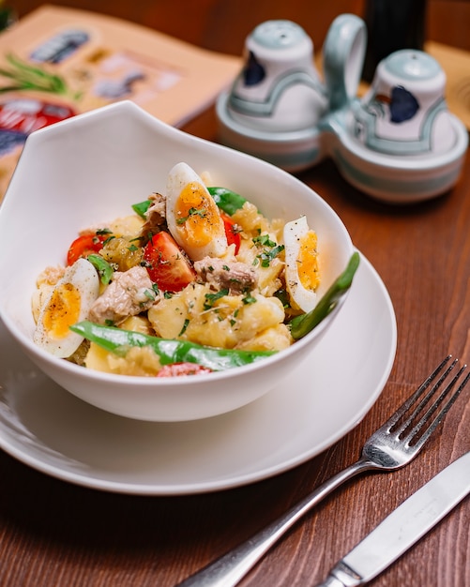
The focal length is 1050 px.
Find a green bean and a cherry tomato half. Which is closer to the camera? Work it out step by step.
Green bean: pixel (168, 347), depth: about 47.2 cm
Cherry tomato half: pixel (167, 263), depth: about 52.1 cm
Depths: 47.2 < 52.1
Answer: green bean
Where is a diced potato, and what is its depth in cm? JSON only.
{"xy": [124, 363], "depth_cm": 46.9}
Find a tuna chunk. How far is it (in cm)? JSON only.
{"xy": [124, 296], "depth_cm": 49.6}
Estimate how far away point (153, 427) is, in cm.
48.9
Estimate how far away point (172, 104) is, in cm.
79.4
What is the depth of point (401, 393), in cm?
54.3
